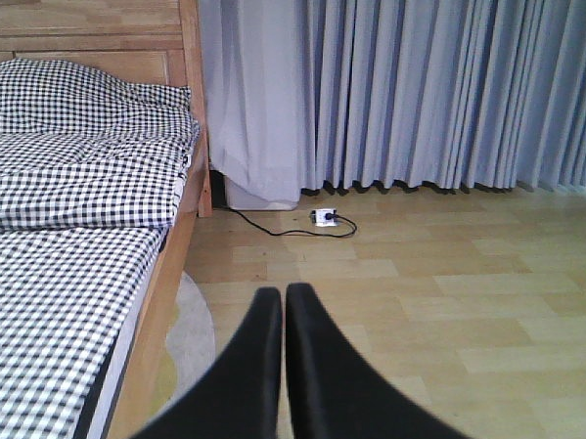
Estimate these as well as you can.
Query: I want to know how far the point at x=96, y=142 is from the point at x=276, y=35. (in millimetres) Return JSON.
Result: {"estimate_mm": 925}
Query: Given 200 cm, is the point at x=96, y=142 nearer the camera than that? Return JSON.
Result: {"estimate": true}
